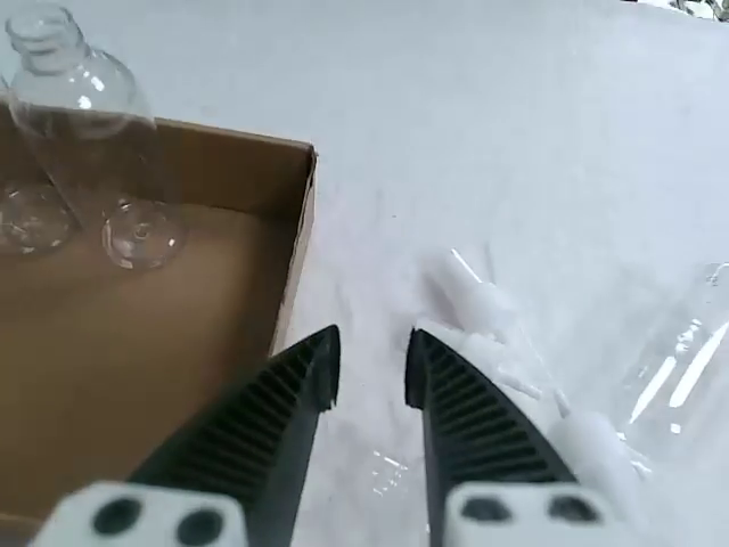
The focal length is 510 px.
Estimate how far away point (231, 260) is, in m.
0.253
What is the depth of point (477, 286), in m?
0.251
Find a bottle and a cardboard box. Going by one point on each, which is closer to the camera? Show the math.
Bottle: at (80, 111), depth ~ 17.7 cm
Cardboard box: at (115, 353), depth ~ 22.4 cm
Comparison: 17.7 < 22.4
Closer: bottle
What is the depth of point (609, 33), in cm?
39.1
